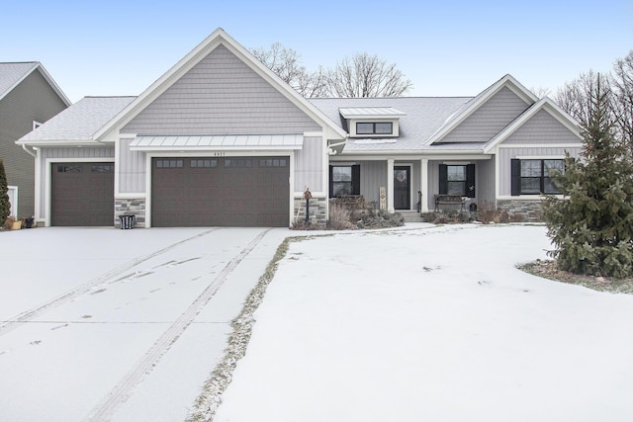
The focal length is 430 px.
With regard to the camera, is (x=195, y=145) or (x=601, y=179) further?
(x=195, y=145)

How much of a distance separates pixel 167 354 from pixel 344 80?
34181mm

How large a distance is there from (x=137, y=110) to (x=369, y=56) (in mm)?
25632

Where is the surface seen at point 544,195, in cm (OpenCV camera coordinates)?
(379, -26, 722)

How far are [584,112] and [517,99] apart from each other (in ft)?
59.6

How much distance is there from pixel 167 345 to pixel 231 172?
10563 mm

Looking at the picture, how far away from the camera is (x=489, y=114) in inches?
687

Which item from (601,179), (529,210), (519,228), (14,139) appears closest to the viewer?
(601,179)

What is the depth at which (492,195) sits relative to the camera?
54.9 feet

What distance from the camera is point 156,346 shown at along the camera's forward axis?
3748 millimetres

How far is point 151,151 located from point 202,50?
3.55 m

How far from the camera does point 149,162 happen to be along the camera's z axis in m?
14.0

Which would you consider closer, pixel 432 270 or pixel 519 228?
pixel 432 270

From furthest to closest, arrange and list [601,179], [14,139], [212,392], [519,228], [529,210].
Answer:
[14,139] > [529,210] > [519,228] > [601,179] > [212,392]

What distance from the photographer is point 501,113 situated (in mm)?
17391

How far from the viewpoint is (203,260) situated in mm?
7797

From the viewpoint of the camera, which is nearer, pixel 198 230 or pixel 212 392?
pixel 212 392

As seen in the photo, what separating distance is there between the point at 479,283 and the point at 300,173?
8.66 m

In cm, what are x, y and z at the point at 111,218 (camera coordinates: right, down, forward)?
(-723, 28, 1530)

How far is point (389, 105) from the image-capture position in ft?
70.7

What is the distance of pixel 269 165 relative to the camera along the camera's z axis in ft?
45.9

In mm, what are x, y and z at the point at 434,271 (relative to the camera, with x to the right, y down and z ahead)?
(1821, 930, 6691)

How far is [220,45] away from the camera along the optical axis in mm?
13789
